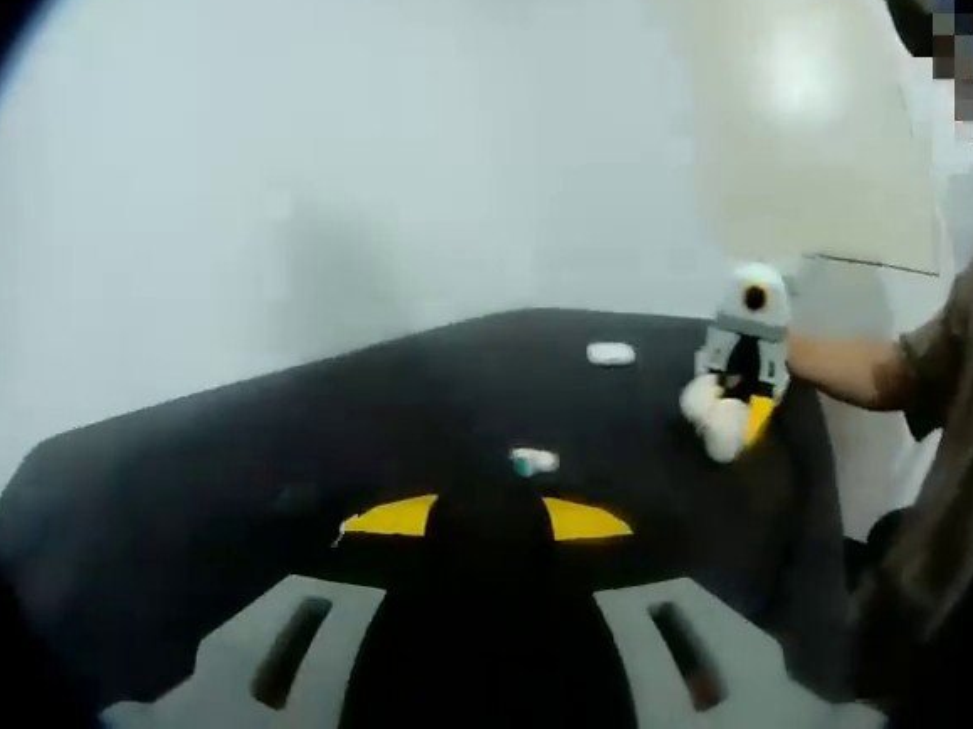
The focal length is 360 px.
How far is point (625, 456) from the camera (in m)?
0.229
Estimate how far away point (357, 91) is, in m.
0.530
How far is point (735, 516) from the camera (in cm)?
14.5
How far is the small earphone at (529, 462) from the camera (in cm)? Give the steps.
Real span ≈ 3.1 cm
Endpoints: (511, 462), (558, 462)
Span in pixels = 558 − 511 = 47 px
Distance from the camera = focal length × real span ÷ span in pixels = 360 × 3.1 ÷ 47 = 23.7 cm
